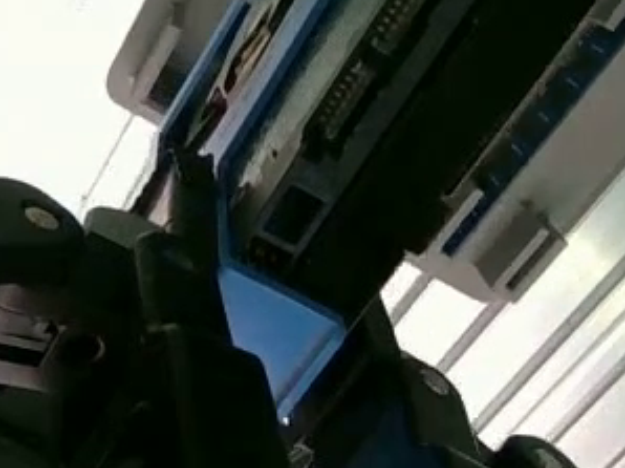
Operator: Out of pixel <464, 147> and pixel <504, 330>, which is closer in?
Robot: pixel <464, 147>
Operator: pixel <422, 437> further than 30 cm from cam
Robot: nope
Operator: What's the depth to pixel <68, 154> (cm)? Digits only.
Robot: 35.4
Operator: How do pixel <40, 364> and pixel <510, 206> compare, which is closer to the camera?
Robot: pixel <40, 364>
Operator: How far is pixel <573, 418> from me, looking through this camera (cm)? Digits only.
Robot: 45.3
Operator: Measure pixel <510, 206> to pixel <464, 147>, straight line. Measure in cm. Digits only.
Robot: 27.7
